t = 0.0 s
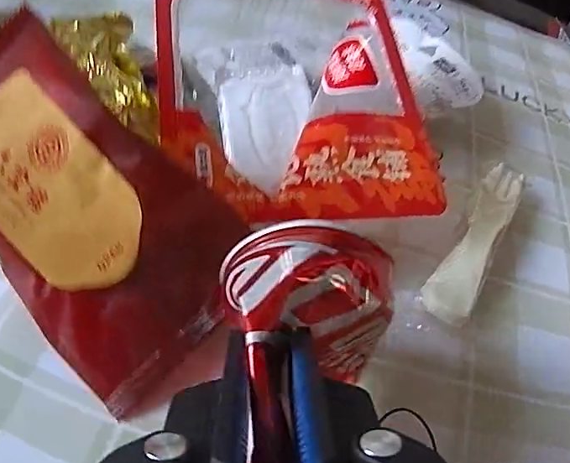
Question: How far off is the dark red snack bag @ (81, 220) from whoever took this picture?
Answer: 16.9cm

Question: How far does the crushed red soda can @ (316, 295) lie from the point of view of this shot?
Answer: 12.6cm

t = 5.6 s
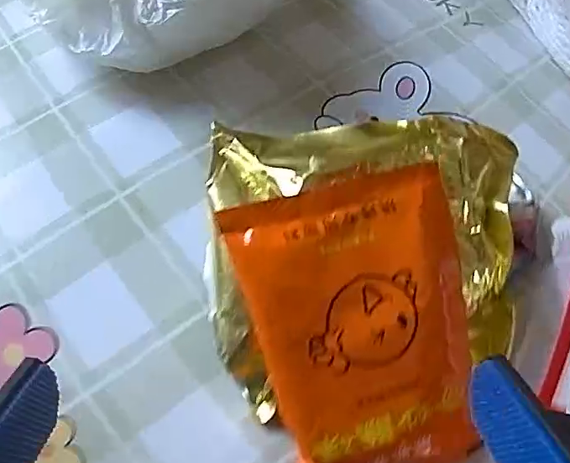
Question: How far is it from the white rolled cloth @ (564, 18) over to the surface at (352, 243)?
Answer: 28.0cm

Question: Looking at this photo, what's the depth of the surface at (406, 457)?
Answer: 17.4cm

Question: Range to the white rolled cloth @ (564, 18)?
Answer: 31.5cm

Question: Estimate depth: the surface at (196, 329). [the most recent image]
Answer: 20.5cm

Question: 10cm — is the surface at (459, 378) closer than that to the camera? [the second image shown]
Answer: No

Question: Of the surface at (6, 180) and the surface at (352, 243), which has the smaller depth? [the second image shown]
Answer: The surface at (352, 243)

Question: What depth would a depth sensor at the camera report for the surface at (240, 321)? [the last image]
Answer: 18.8cm

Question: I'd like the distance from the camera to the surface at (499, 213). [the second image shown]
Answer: 20.3cm

